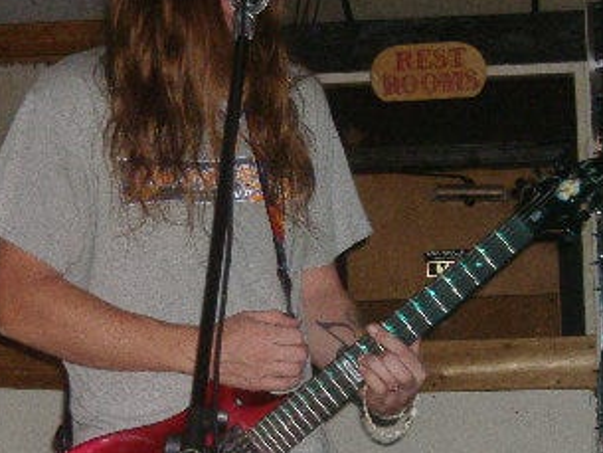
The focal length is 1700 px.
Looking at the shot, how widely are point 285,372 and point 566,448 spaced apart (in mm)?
3848

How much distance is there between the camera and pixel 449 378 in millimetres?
5858

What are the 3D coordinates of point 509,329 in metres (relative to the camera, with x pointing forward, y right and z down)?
(10.40, 1.25, 0.62)

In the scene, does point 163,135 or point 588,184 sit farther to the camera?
point 588,184

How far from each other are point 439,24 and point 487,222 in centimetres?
276

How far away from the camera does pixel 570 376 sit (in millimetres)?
5864

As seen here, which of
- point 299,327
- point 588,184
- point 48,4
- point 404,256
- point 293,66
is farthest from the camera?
point 404,256

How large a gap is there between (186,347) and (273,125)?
1.28ft

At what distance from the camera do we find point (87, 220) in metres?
2.32

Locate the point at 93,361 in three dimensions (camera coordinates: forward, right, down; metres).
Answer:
(2.23, -0.27, 0.18)

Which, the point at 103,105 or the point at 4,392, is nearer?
the point at 103,105

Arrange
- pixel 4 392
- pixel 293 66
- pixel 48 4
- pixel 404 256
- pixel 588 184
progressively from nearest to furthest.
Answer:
1. pixel 293 66
2. pixel 588 184
3. pixel 4 392
4. pixel 48 4
5. pixel 404 256

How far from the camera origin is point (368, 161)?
9523 mm

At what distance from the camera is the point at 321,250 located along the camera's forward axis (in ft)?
8.15

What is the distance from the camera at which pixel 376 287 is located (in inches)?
423

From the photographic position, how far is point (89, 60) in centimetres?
246

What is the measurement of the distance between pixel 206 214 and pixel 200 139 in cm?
12

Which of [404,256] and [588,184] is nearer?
[588,184]

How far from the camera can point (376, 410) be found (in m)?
2.37

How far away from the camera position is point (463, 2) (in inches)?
332

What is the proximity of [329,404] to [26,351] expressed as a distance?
11.1 feet

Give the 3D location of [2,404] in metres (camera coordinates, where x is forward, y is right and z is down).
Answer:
(5.58, -0.99, 0.59)

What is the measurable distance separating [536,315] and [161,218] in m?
8.39
